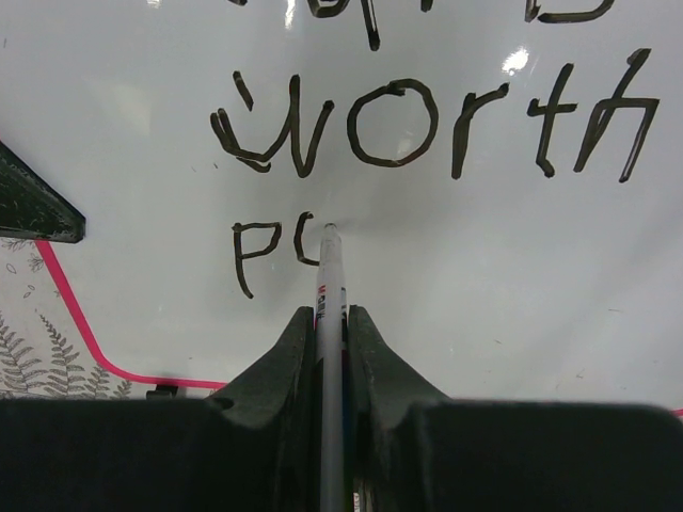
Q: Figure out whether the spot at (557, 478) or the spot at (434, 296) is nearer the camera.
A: The spot at (557, 478) is in front.
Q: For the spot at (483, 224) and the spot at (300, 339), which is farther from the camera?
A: The spot at (483, 224) is farther.
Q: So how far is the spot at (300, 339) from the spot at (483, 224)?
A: My estimate is 10.3 cm.
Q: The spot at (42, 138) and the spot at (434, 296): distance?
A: Looks like 17.1 cm.
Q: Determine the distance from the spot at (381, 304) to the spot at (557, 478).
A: I get 18.7 cm.
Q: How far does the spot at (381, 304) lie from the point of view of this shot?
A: About 21.8 cm.
